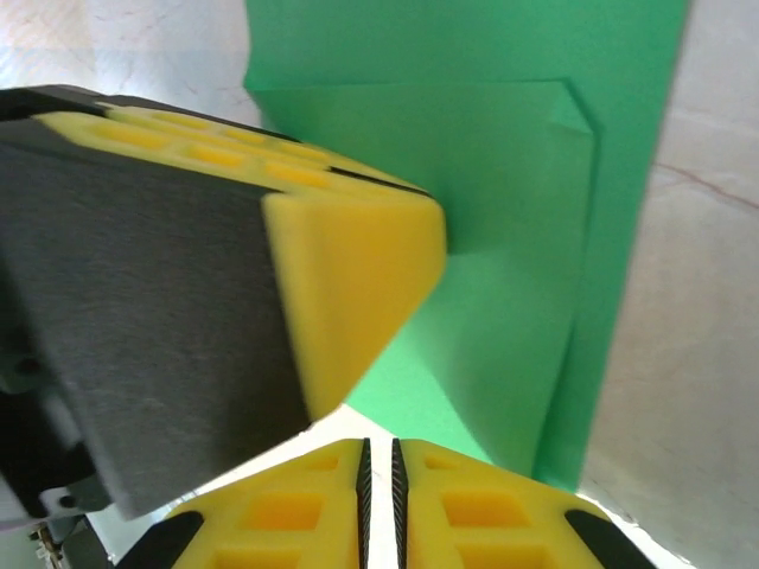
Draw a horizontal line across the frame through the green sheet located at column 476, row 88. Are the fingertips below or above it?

Below

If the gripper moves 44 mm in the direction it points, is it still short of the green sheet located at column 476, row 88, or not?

No

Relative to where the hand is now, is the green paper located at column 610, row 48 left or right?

Right

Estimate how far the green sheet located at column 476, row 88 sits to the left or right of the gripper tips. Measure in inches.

Right 0.6 in

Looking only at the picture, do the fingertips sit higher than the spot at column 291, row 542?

Yes

